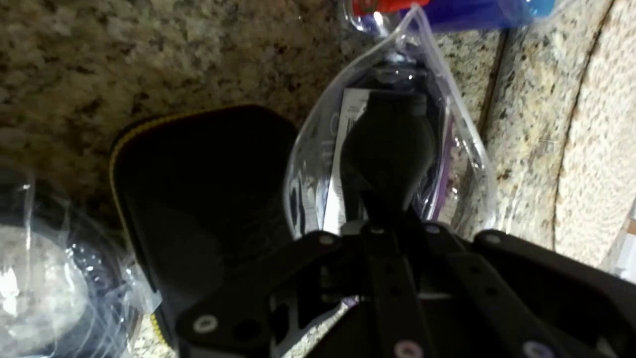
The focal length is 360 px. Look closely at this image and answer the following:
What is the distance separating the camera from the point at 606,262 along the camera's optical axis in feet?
1.678

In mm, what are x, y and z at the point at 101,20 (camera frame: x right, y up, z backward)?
(-108, 78, -180)

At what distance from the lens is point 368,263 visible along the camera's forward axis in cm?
10.1

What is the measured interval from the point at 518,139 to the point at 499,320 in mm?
218

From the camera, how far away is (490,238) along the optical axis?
0.123 m

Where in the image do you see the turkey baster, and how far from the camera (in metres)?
[390, 144], 0.141 metres

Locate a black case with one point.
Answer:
[203,199]

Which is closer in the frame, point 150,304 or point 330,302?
point 330,302

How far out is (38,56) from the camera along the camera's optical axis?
16.8 centimetres

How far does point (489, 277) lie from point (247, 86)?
19.0 cm

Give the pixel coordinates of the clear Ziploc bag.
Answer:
(310, 174)

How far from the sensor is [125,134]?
0.171 metres

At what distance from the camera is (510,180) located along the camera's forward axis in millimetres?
265

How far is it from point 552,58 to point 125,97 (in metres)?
0.275

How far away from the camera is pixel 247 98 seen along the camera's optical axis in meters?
0.240

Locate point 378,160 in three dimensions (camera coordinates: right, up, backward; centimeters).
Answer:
(2.3, 0.7, -14.1)

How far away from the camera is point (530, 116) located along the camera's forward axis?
0.844ft

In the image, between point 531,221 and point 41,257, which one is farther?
point 531,221

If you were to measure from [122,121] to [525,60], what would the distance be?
256 mm

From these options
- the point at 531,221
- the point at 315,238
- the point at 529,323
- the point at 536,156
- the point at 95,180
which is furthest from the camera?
the point at 531,221
